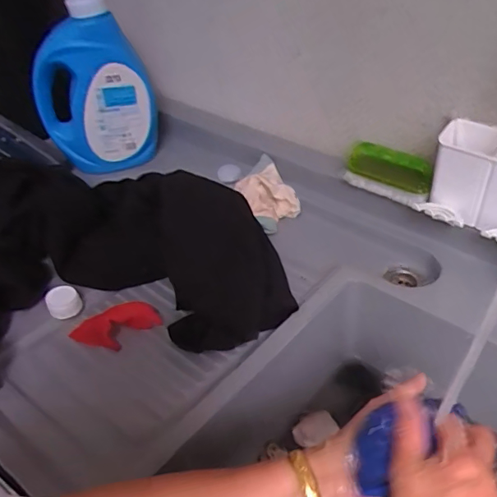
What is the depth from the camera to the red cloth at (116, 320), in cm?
60.7
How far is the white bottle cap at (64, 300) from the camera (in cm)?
63.1
